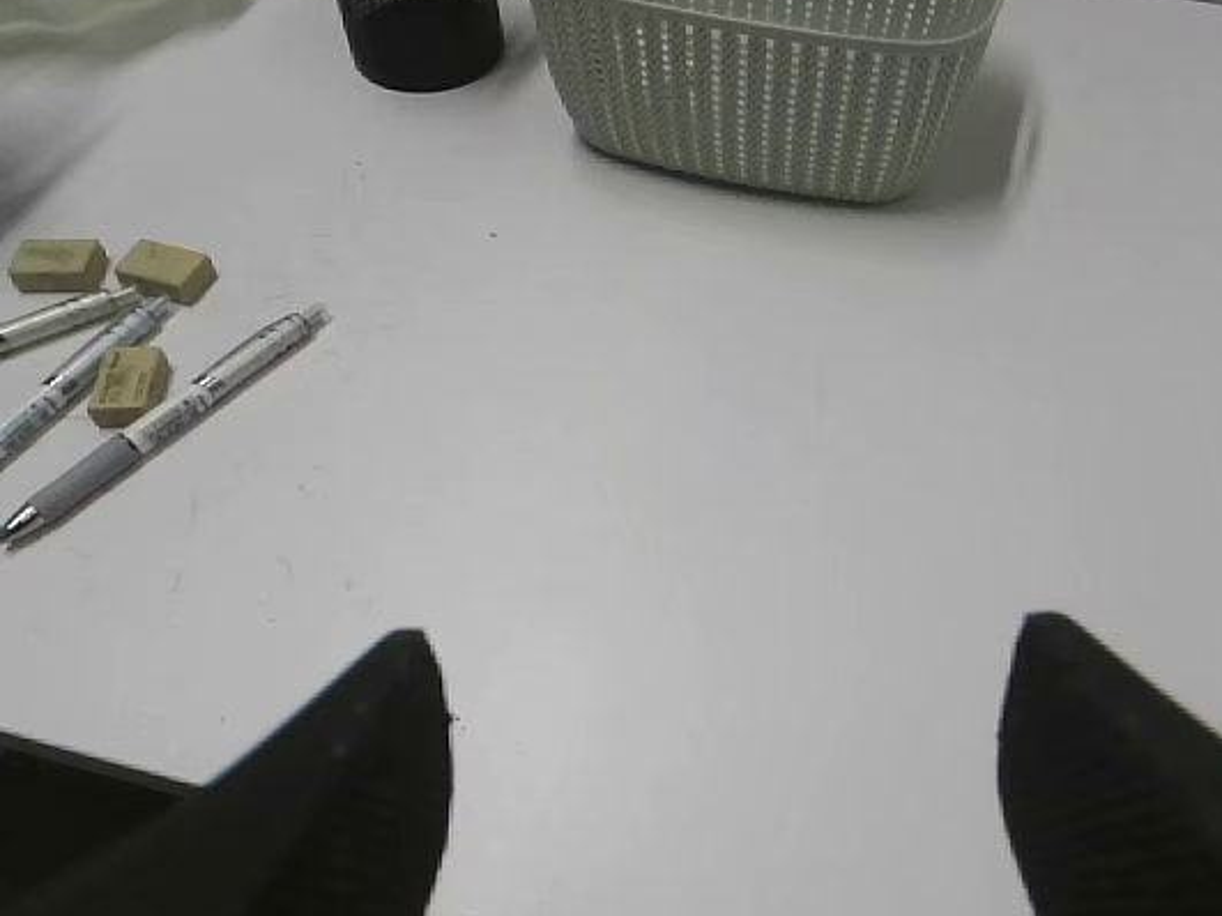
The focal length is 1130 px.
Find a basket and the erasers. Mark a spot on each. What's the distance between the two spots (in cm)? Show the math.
Basket: at (760, 72), depth ≈ 45.9 cm
Erasers: at (58, 263), depth ≈ 46.7 cm
Gap across the image ≈ 29.7 cm
Depth gap = 46.7 - 45.9 = 0.8 cm
Straight-line distance = √(gap across the image² + depth gap²) = √(29.7² + 0.8²) = 29.7 cm
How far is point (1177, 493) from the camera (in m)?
0.413
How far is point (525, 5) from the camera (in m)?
0.610
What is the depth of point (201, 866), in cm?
7.6
